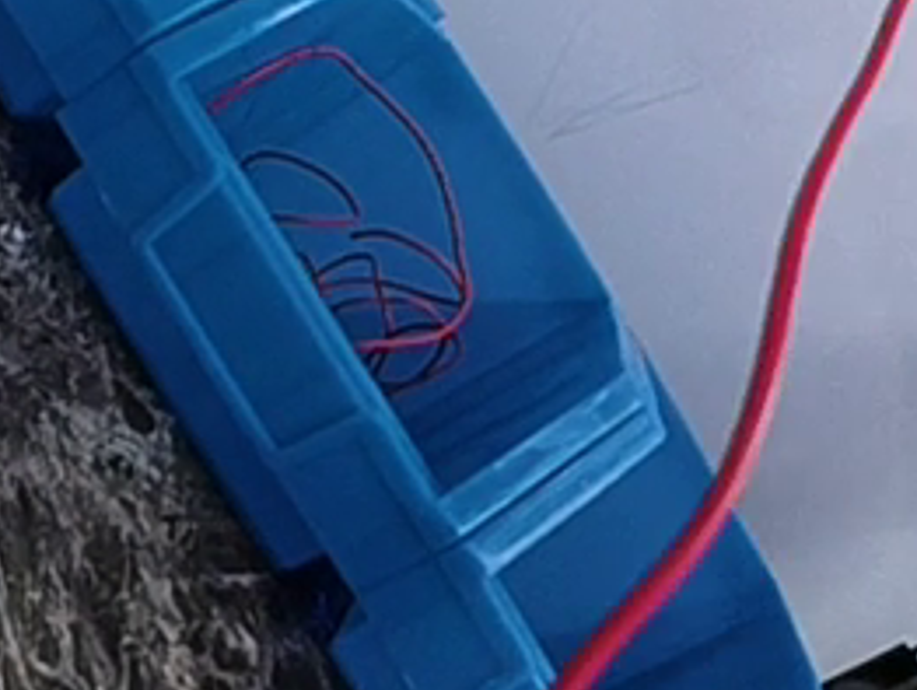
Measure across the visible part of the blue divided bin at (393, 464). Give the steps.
Real size ≈ 15.0 cm
Edge pixels: (188, 26), (496, 515)
Size in pixels = sqrt((496 - 188)^2 + (515 - 26)^2) = 578 px
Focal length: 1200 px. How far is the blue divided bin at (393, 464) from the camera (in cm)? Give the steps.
Depth = focal length * real size / size in pixels = 1200 * 15.0 / 578 = 31.1 cm
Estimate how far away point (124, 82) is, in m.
0.306
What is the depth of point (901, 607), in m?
0.626
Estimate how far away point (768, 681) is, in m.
0.430
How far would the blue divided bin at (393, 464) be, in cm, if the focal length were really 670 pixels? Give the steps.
Depth = focal length * real size / size in pixels = 670 * 15.0 / 578 = 17.4 cm
